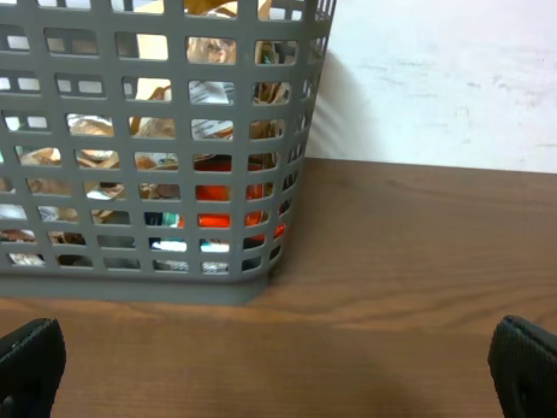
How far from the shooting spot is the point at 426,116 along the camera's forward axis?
1.928ft

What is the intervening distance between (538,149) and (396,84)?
259 millimetres

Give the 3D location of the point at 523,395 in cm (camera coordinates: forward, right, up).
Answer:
(8.5, 5.4, -4.1)

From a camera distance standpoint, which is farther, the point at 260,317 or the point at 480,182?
the point at 480,182

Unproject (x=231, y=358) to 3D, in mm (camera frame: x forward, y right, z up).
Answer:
(291, -35, -111)

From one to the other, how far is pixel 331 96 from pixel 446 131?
189 mm

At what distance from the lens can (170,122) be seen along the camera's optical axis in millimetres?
244

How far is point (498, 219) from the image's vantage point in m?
0.493

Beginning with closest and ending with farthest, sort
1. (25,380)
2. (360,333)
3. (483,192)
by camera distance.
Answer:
(25,380)
(360,333)
(483,192)

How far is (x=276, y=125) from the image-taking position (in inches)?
9.66

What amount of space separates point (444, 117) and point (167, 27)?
50.0 cm

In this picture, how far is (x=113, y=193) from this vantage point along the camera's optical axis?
263 mm

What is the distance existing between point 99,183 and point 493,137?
1.892 ft

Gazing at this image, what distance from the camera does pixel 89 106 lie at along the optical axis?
0.219 m

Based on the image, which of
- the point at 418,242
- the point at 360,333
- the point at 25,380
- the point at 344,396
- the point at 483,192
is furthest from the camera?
the point at 483,192

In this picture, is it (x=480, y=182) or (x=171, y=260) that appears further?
(x=480, y=182)

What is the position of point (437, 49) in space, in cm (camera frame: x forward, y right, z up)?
(53.8, 22.1, 22.0)

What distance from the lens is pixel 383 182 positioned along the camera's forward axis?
56.5cm

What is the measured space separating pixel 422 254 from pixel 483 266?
61mm

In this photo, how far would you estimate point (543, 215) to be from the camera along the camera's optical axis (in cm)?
50.9

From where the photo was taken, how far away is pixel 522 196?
1.806ft

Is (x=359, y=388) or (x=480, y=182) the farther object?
(x=480, y=182)

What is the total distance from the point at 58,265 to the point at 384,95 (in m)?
0.474
